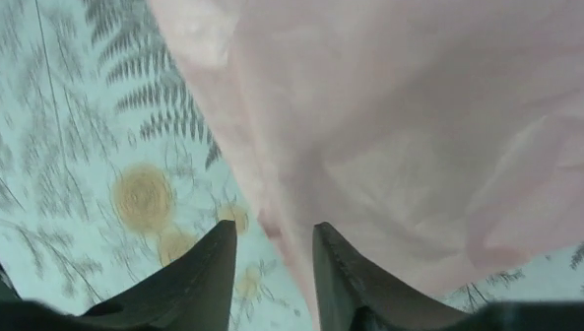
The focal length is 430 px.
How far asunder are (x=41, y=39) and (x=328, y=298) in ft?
0.81

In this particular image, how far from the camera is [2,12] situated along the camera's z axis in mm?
265

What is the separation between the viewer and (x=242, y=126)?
0.774 ft

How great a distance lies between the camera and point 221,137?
9.39 inches

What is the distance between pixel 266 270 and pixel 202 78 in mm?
113

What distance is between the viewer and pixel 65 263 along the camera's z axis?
26.2 centimetres

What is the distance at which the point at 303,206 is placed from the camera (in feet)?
0.76

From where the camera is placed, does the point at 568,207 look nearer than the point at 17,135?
Yes

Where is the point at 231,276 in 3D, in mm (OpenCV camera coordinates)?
(-19, 36, 135)

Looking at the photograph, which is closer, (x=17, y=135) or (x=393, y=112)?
(x=393, y=112)

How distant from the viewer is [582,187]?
204mm

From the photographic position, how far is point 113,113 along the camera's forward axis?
0.25m

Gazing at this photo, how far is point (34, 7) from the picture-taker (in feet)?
0.85

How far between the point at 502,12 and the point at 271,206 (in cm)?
15.0

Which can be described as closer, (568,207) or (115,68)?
(568,207)

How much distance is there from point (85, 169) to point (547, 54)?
0.26 metres

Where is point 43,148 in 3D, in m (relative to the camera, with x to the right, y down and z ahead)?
(-0.157, -0.011, 0.262)

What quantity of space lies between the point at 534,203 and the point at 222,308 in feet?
0.55

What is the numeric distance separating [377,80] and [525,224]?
0.10 metres

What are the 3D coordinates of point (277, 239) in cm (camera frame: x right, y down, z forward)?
(-0.8, 4.1, 23.4)

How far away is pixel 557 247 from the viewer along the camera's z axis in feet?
0.67
